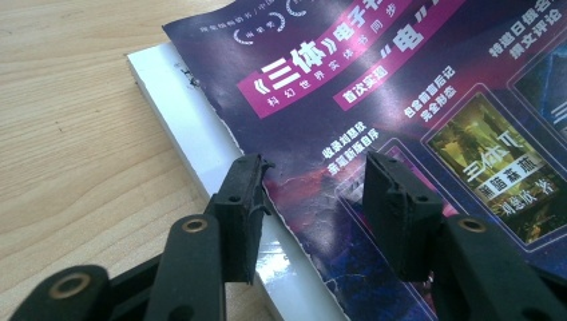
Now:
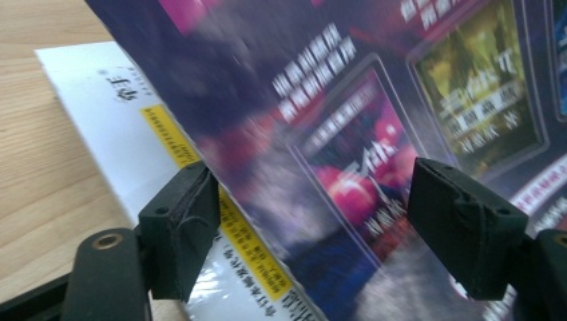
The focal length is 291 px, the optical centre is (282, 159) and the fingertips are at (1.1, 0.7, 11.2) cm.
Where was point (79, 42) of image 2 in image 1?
[153, 35]
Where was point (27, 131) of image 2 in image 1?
[115, 112]
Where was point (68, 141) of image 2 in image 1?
[147, 119]
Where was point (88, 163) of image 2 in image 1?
[164, 139]
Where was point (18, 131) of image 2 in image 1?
[108, 112]
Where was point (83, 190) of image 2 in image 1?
[161, 162]
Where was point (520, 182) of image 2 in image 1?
out of view
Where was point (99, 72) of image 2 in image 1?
[175, 65]
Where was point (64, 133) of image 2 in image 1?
[144, 113]
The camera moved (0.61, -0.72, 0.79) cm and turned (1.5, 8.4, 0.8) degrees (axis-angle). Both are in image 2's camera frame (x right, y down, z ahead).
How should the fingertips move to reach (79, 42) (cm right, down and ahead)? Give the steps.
Match in image 1: (153, 35)
Lens distortion: small
Corrected for the turn = (153, 35) rotated by (-1.5, -8.4, -0.8) degrees = (98, 36)
Parallax in x = 98 - 79 = 19 px
Pixels from centre = 98 - 282 = -184 px
Depth = (focal length * move right - pixels from centre * move ahead) / parallax = (291 * 0.61 - (-184) * 0.79) / 19 = (177.51 - (-145.36)) / 19 = 322.87 / 19 = 17.0 cm
Right of the camera ~ -12.0 cm
Down from the camera ~ -7.0 cm
Offset = (right, down, depth) - fingertips = (-12.0, -7.0, 17.0) - (1.1, 0.7, 11.2) = (-13.1, -7.7, 5.8) cm
Between the fingers? no
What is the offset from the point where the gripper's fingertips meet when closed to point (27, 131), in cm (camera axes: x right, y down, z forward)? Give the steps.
Match in image 1: (115, 112)
Lens distortion: small
Corrected for the turn = (115, 112) rotated by (-1.5, -8.4, -0.8) degrees = (53, 118)
Parallax in x = 53 - 27 = 26 px
Pixels from centre = 53 - 282 = -229 px
Depth = (focal length * move right - pixels from centre * move ahead) / parallax = (291 * 0.61 - (-229) * 0.79) / 26 = (177.51 - (-180.91)) / 26 = 358.42 / 26 = 13.8 cm
Right of the camera ~ -12.3 cm
Down from the camera ~ -1.4 cm
Offset = (right, down, depth) - fingertips = (-12.3, -1.4, 13.8) - (1.1, 0.7, 11.2) = (-13.4, -2.1, 2.6) cm
Between the fingers? no
